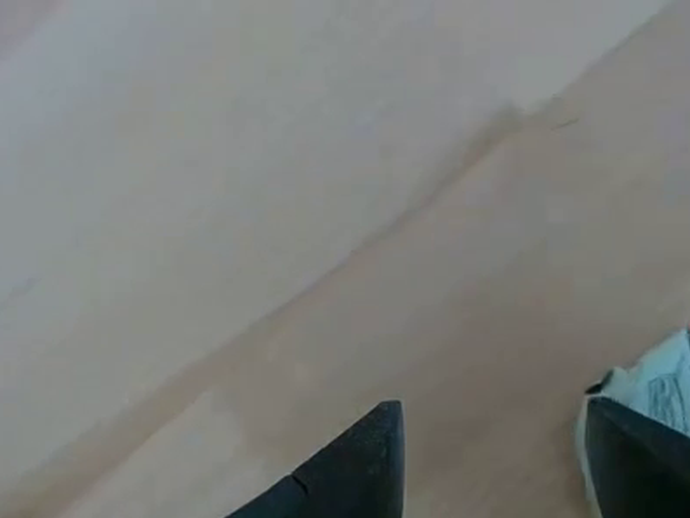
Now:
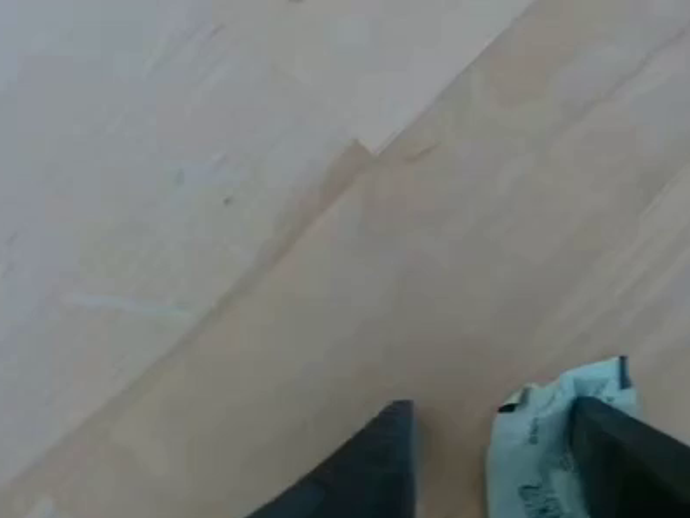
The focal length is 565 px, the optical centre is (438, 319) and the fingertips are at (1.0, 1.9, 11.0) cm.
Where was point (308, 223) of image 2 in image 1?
[451, 181]
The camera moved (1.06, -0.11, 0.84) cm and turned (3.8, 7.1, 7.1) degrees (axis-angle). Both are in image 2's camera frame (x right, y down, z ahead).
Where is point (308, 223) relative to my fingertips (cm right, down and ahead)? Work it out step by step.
Same point in image 1: (451, 181)
Lens distortion: small
Corrected for the turn = (451, 181) rotated by (-3.8, -7.1, -7.1) degrees = (366, 223)
Parallax in x = 366 - 308 = 58 px
Pixels from centre = 366 - 438 = -72 px
Depth = (focal length * move right - pixels from centre * move ahead) / parallax = (565 * 1.06 - (-72) * 0.84) / 58 = (598.9 - (-60.48)) / 58 = 659.38 / 58 = 11.4 cm
Right of the camera = (x - centre x) * depth / focal length = (308 - 438) * 11.4 / 565 = -2.6 cm
Down from the camera = (y - centre y) * depth / focal length = (223 - 319) * 11.4 / 565 = -1.9 cm
Offset = (right, down, depth) - fingertips = (-2.6, -1.9, 11.4) - (1.0, 1.9, 11.0) = (-3.6, -3.8, 0.4) cm
Between the fingers? no
